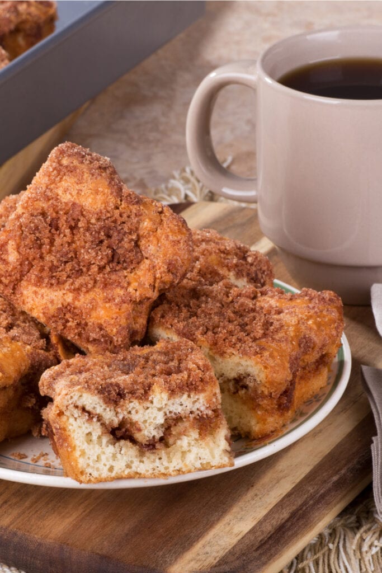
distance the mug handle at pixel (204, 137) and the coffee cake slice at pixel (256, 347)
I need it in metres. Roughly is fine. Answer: 0.17
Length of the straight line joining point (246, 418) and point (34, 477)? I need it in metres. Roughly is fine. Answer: 0.09
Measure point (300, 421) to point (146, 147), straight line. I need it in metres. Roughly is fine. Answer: 0.42
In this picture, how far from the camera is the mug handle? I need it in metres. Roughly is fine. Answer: 0.63
